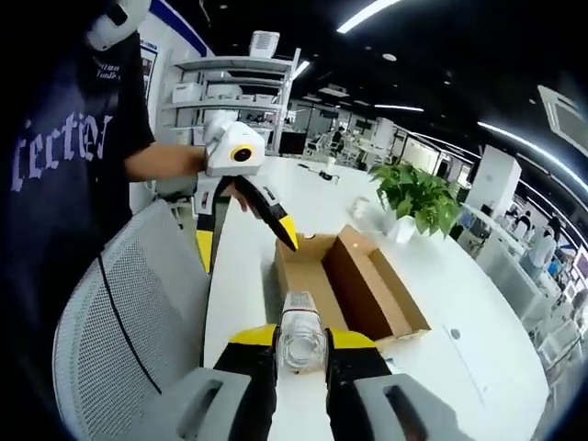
Hey, which is nearer the camera, the surface at (173,345) or the surface at (352,162)?
Answer: the surface at (173,345)
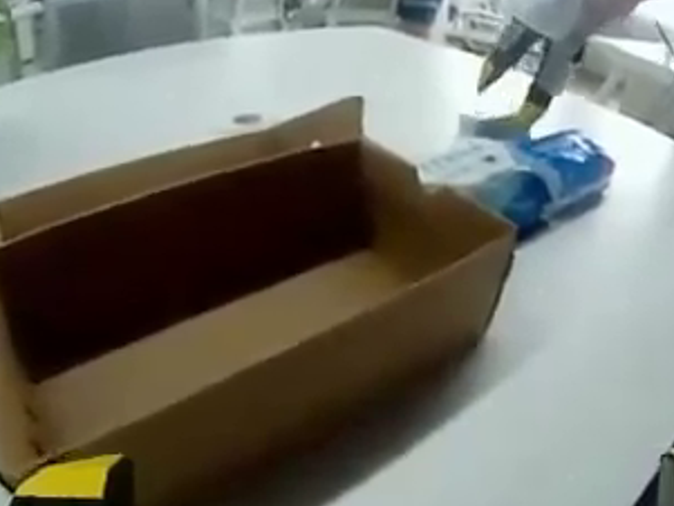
Hey, which is nearer the camera, the surface at (220,381) or the surface at (377,354)?
Answer: the surface at (220,381)
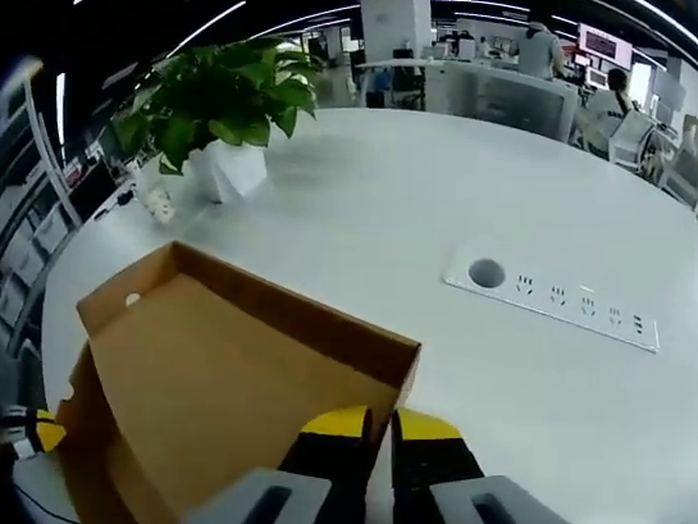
Hey, which is nearer the camera, the surface at (306,378) or the surface at (206,296)?
Answer: the surface at (306,378)
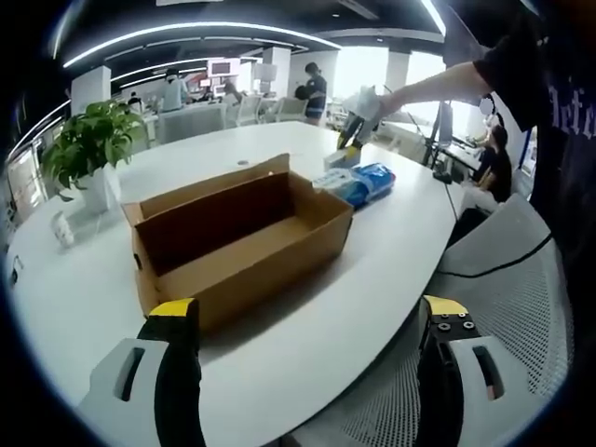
Hey, which is nearer the camera, the surface at (235,295) or the surface at (327,63)?
Answer: the surface at (235,295)
